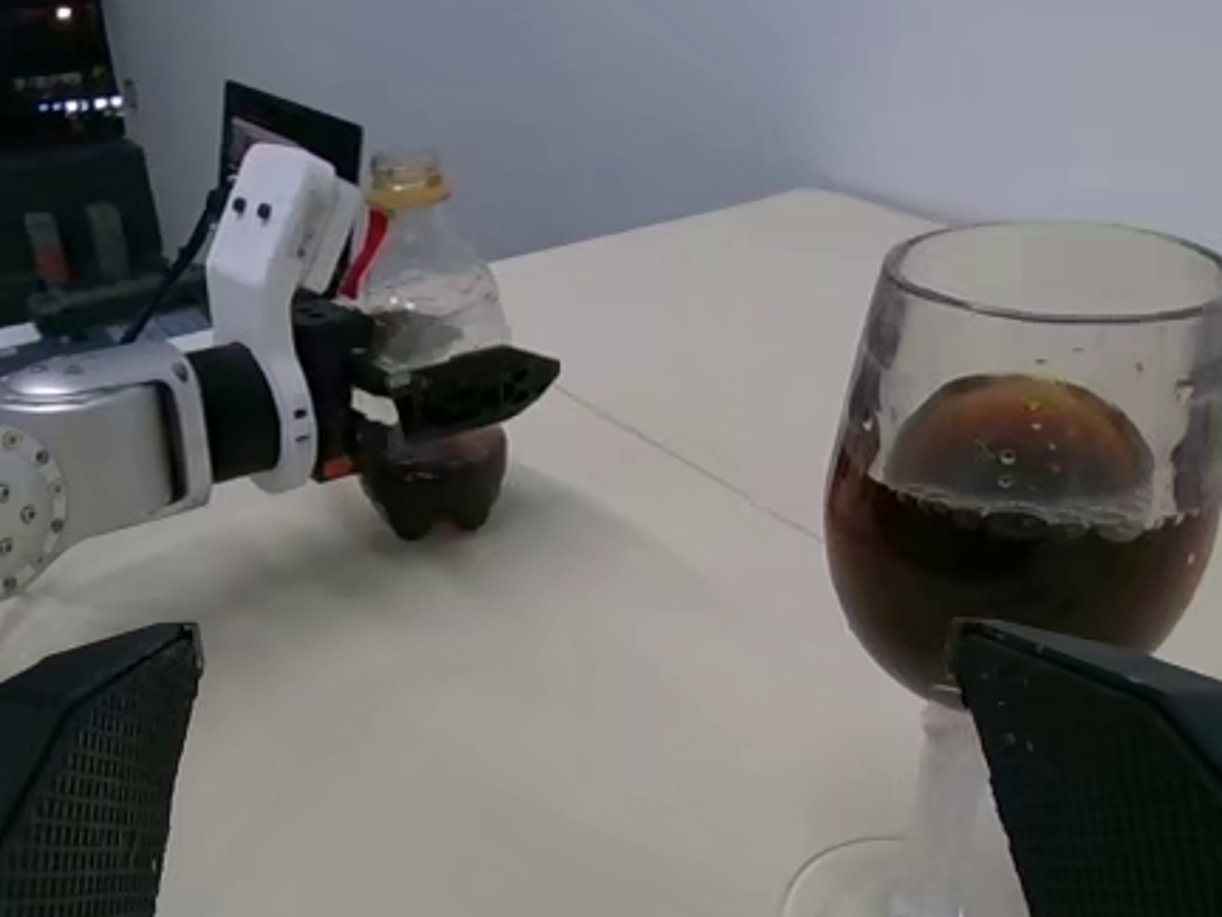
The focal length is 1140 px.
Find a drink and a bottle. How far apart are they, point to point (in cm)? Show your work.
Drink: at (1008, 508), depth ≈ 19.0 cm
Bottle: at (431, 295), depth ≈ 41.3 cm
Offset across the image ≈ 13.5 cm
Depth offset = 41.3 - 19.0 = 22.3 cm
Straight-line distance = sqrt(offset across the image^2 + depth offset^2) = sqrt(13.5^2 + 22.3^2) = 26.1 cm
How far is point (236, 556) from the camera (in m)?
0.462
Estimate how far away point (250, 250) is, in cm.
37.6
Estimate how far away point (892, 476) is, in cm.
20.2
